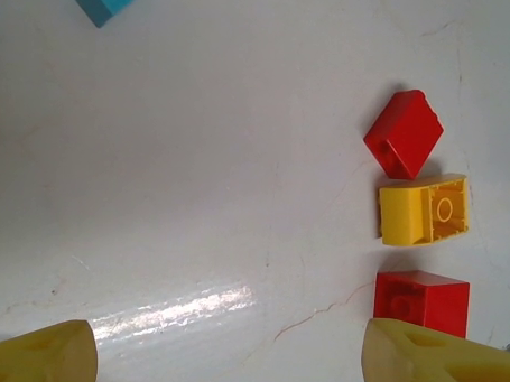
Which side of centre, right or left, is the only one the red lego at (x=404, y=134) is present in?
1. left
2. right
2
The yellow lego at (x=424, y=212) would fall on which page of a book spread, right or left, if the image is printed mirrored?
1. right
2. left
2
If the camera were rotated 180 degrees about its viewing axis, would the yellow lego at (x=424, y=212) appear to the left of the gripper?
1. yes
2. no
1
